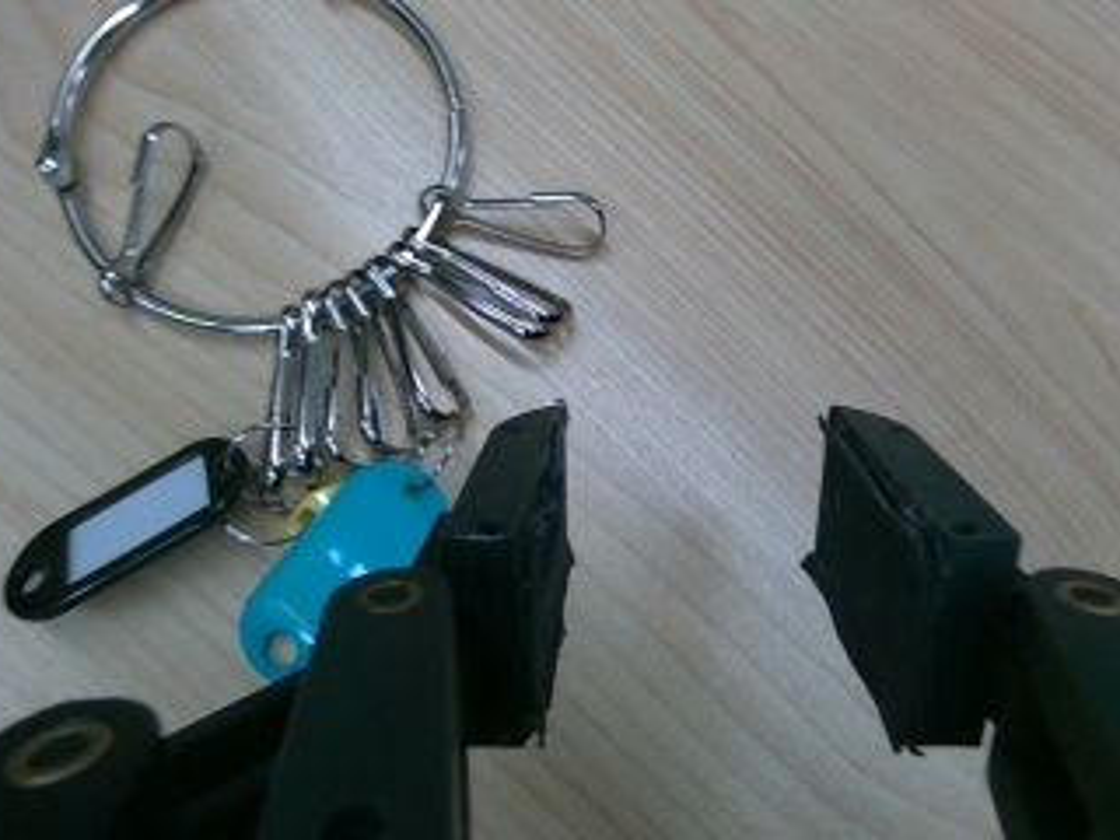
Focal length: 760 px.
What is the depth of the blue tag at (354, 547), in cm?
12.5
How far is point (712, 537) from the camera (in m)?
0.152
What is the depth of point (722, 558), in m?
0.151
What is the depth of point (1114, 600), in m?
0.068
